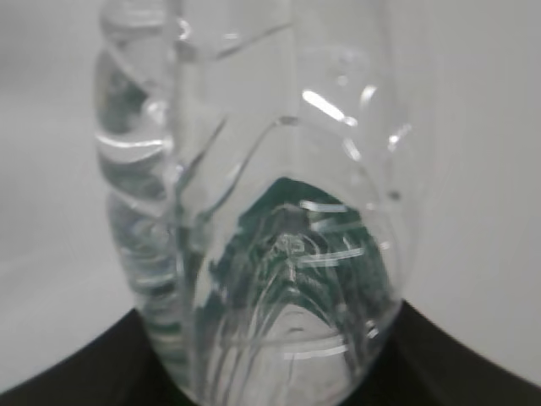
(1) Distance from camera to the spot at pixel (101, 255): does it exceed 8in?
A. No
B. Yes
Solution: B
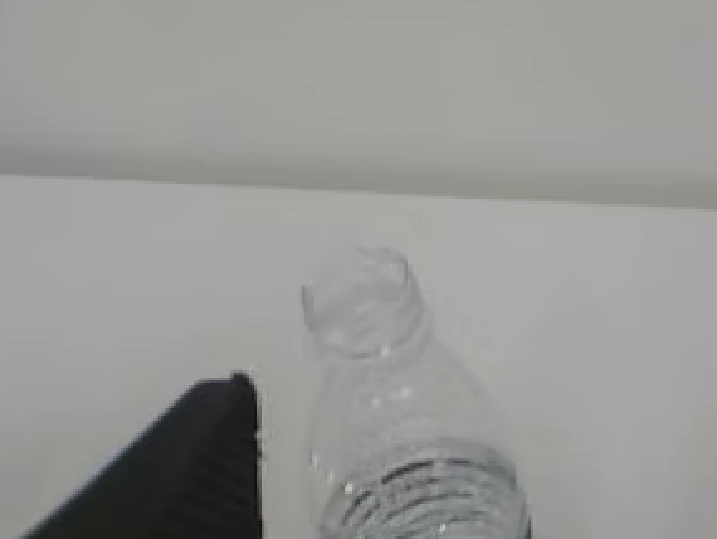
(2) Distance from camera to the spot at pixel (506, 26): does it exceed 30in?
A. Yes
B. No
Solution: B
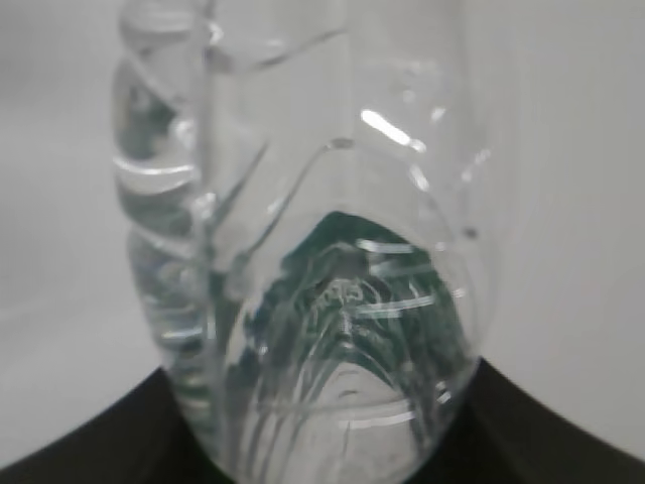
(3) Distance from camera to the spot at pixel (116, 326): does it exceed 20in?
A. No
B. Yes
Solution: A
